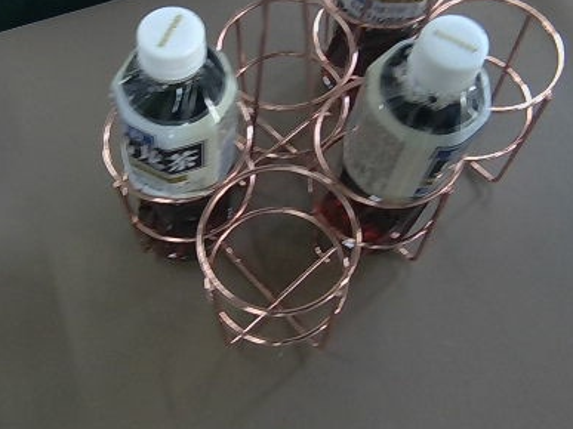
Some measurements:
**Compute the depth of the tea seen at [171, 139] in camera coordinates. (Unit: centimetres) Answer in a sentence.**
From the viewpoint of this photo, the tea seen at [171, 139] is 34.9 cm away.

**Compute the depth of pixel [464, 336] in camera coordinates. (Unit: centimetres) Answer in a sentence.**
From the viewpoint of this photo, pixel [464, 336] is 46.6 cm away.

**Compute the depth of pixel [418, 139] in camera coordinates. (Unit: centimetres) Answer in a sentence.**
From the viewpoint of this photo, pixel [418, 139] is 34.3 cm away.

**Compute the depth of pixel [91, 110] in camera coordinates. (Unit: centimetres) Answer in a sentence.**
From the viewpoint of this photo, pixel [91, 110] is 54.2 cm away.

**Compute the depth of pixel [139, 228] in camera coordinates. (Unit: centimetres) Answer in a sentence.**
From the viewpoint of this photo, pixel [139, 228] is 47.9 cm away.

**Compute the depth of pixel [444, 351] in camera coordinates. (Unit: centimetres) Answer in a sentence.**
From the viewpoint of this photo, pixel [444, 351] is 46.3 cm away.

